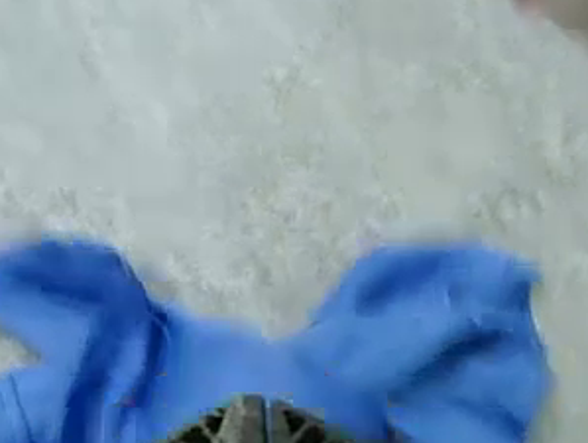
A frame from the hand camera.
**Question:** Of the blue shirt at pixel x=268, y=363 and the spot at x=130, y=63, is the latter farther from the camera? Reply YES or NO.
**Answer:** YES

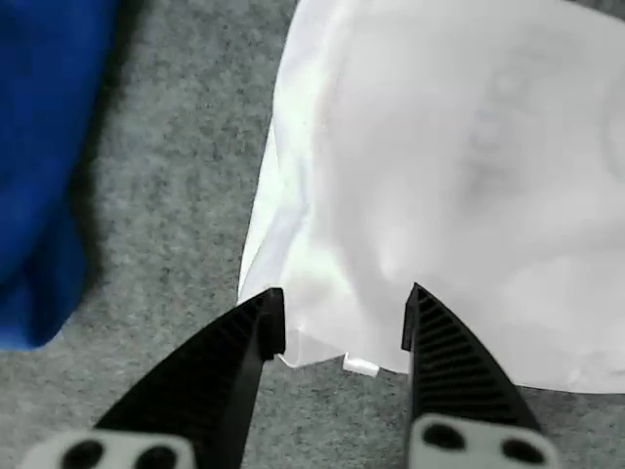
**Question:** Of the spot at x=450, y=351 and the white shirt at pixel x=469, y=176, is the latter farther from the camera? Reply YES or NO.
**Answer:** YES

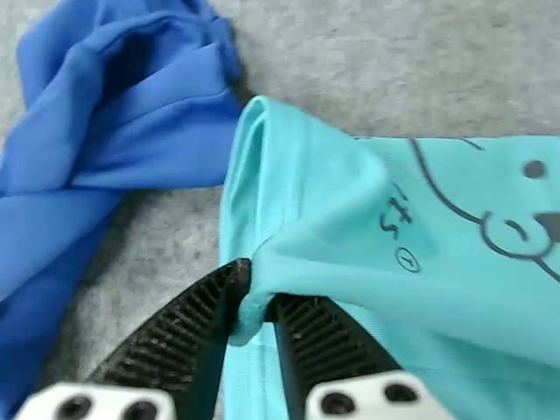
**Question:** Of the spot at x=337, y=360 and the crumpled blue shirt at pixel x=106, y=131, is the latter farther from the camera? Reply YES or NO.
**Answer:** YES

